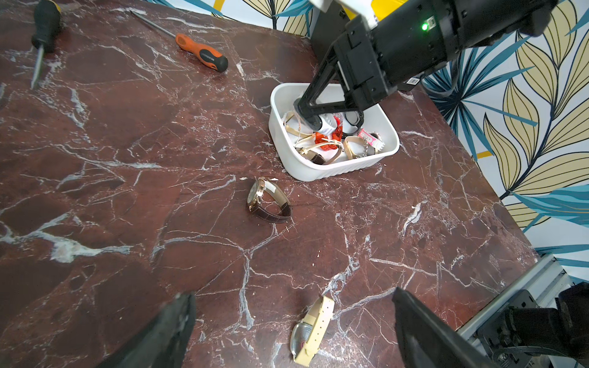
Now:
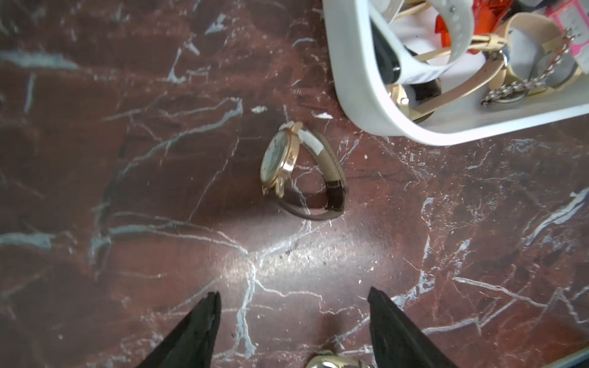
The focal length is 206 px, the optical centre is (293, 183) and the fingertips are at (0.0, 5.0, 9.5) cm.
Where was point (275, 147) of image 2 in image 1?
[253, 188]
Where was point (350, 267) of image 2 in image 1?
[305, 256]
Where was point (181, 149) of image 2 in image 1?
[206, 197]
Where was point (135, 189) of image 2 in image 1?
[181, 217]
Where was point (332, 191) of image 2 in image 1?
[284, 208]
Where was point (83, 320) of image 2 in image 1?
[138, 303]
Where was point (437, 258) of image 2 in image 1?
[354, 246]
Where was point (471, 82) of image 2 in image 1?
[336, 155]
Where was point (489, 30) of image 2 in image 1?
[338, 140]
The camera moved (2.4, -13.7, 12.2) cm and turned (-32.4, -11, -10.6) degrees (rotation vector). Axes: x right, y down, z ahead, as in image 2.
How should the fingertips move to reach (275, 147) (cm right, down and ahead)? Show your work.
Match in image 1: (253, 188)
Lens distortion: small
Corrected for the turn = (253, 188) rotated by (32.4, 11, 10.6) degrees = (303, 55)
Shift in y = 55 - 147 = -92 px
Pixels from centre = 55 - 183 = -128 px
Depth = (focal length * move down - pixels from centre * move ahead) / shift = (206 * (-13.7) - (-128) * 12.2) / (-92) = (-2822.2 - (-1561.6)) / (-92) = -1260.6 / (-92) = 13.7 cm
Right of the camera: about -1.2 cm
Down from the camera: about -2.2 cm
From the fingertips = (right, down, depth) - fingertips = (-1.2, -2.2, 13.7) - (0.0, 5.0, 9.5) = (-1.2, -7.2, 4.2) cm
Between the fingers? no
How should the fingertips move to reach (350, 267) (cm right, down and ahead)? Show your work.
Match in image 1: (305, 256)
Lens distortion: small
Corrected for the turn = (305, 256) rotated by (32.4, 11, 10.6) degrees = (343, 141)
Shift in y = 141 - 267 = -126 px
Pixels from centre = 141 - 183 = -42 px
Depth = (focal length * move down - pixels from centre * move ahead) / shift = (206 * (-13.7) - (-42) * 12.2) / (-126) = (-2822.2 - (-512.4)) / (-126) = -2309.8 / (-126) = 18.3 cm
Right of the camera: about 5.0 cm
Down from the camera: about 7.1 cm
From the fingertips = (right, down, depth) - fingertips = (5.0, 7.1, 18.3) - (0.0, 5.0, 9.5) = (5.0, 2.1, 8.8) cm
Between the fingers? no
